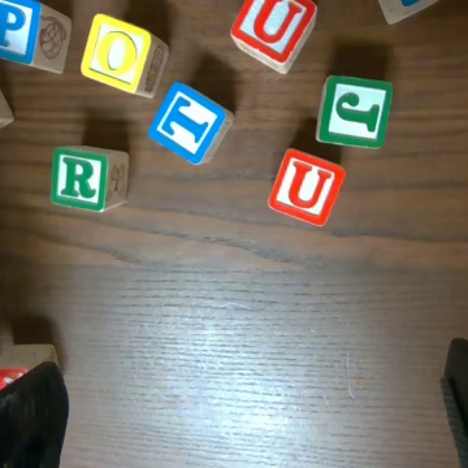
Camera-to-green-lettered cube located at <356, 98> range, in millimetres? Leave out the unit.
193
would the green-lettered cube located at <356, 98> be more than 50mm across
No
